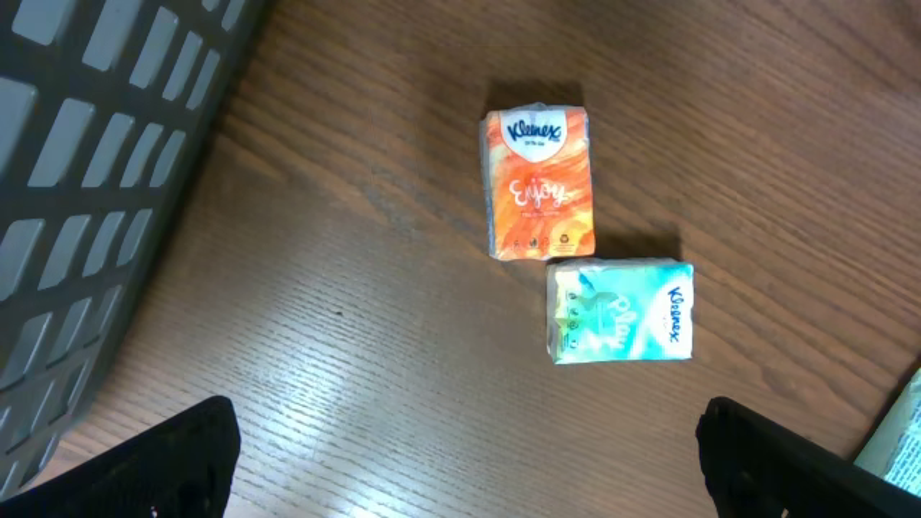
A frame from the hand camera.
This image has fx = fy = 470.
Tell me the actual length of the pale green packet at pixel column 619, row 301. In centimeters, please.

roughly 7.4 centimetres

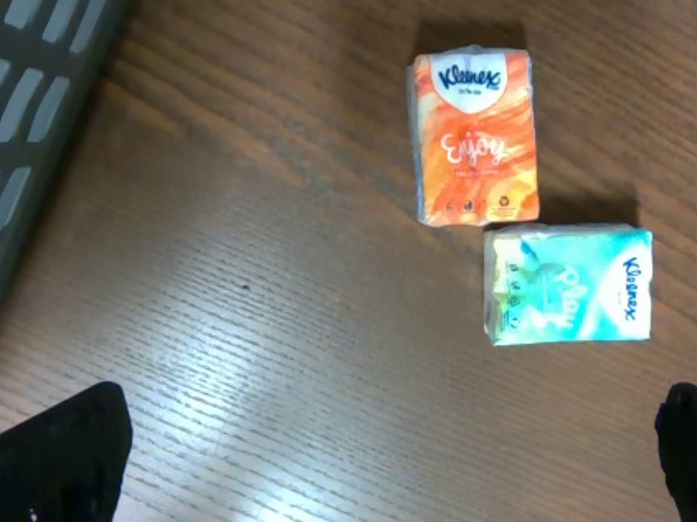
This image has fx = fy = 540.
Tell me the actual length of the green packet. In centimeters, please.

roughly 7.4 centimetres

